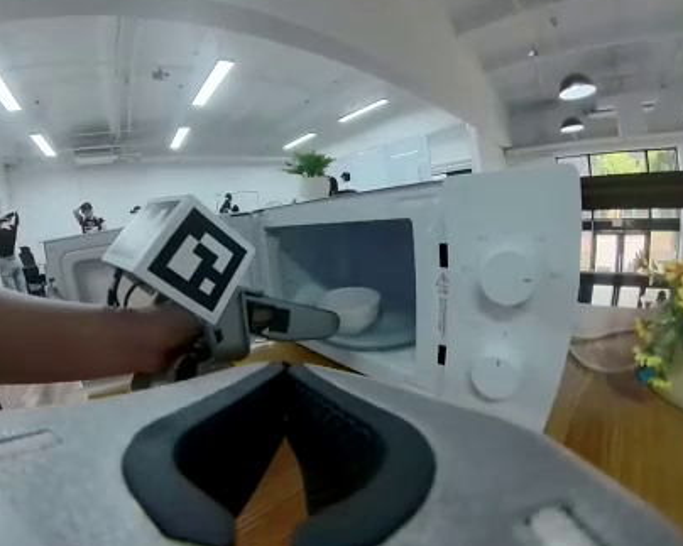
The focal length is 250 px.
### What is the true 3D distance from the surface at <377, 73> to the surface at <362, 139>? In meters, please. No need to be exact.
3.4m

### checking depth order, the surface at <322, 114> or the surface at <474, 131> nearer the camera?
the surface at <474, 131>

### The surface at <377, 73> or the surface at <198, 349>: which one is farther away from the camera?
the surface at <377, 73>

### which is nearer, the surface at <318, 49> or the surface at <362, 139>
the surface at <318, 49>

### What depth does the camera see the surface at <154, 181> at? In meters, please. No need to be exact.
4.2m

